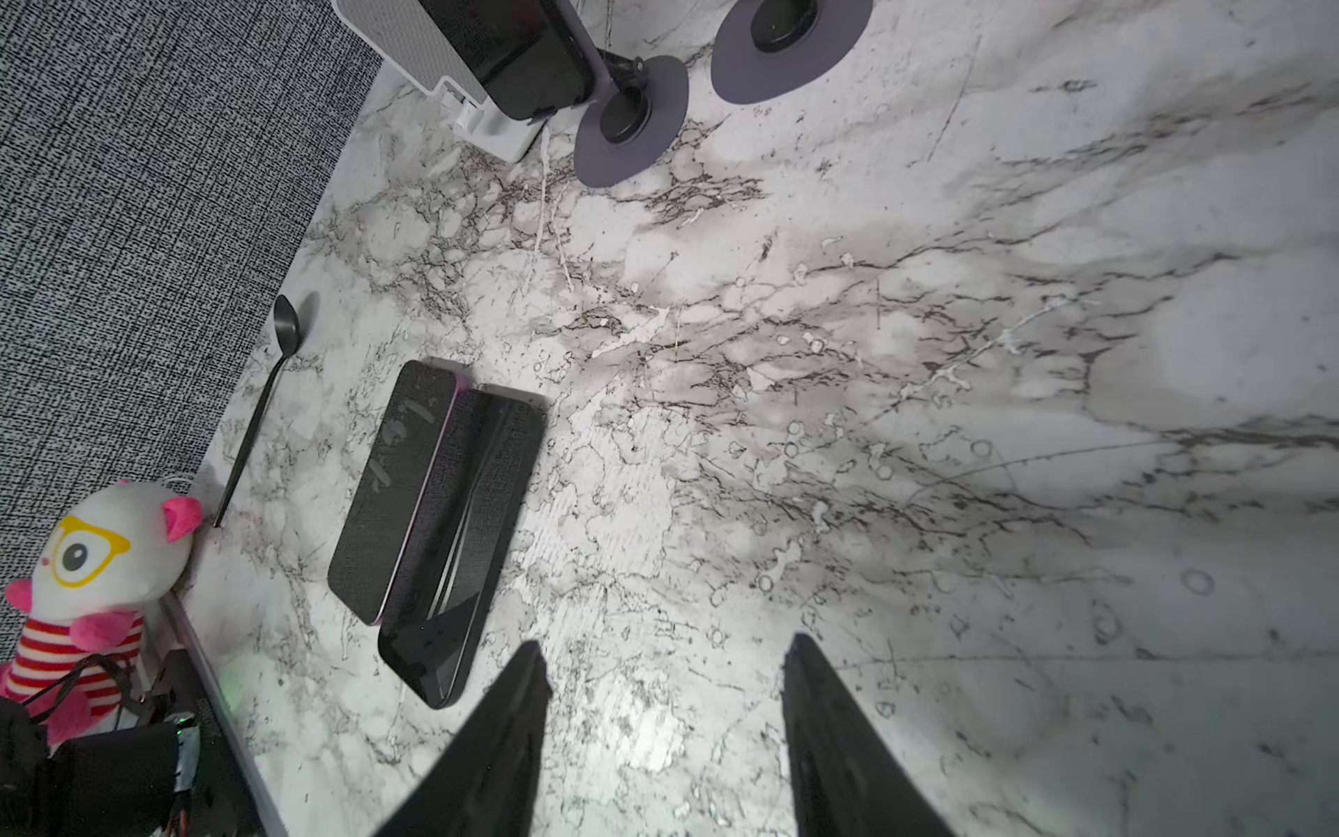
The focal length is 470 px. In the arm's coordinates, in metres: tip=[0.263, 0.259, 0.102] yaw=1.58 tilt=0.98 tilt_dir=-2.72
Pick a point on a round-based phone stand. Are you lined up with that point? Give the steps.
Round-based phone stand: pixel (783, 42)
Going straight down, the gripper lands at: (776, 643)
Gap right in the picture: about 0.036 m
Gap up in the picture: about 0.256 m
Picture right, in the arm's axes = (cos(yaw), sin(yaw)) = (cos(1.58), sin(1.58)) = (-0.009, 1.000)
Picture up, in the arm's axes = (-sin(yaw), cos(yaw)) = (-1.000, -0.009)
Move = gap right * picture right + gap up * picture up = 0.036 * (-0.009, 1.000) + 0.256 * (-1.000, -0.009) = (-0.256, 0.034) m
Target = tip + move = (0.263, 0.259) + (-0.256, 0.034) = (0.007, 0.293) m
Distance to move = sqrt((-0.256)^2 + 0.034^2) = 0.258 m
Lined up (within 0.02 m)? 0.258 >= 0.02, so no
